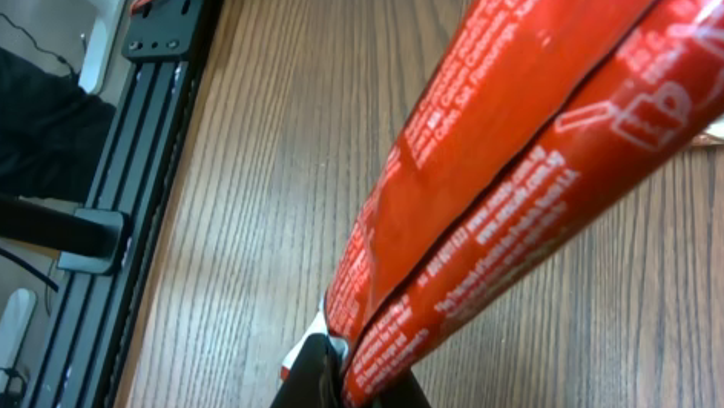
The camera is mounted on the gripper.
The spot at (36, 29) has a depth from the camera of 209.0 centimetres.
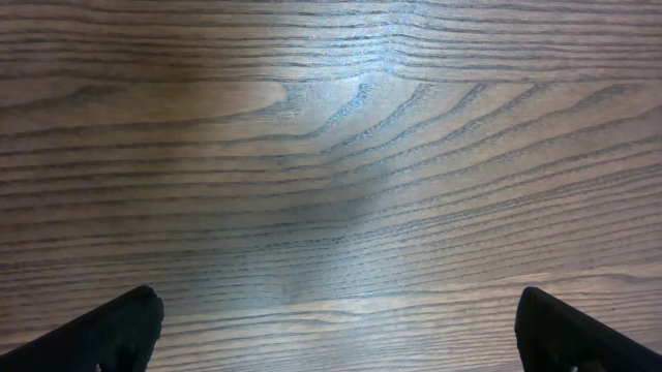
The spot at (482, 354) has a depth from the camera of 23.5 centimetres.
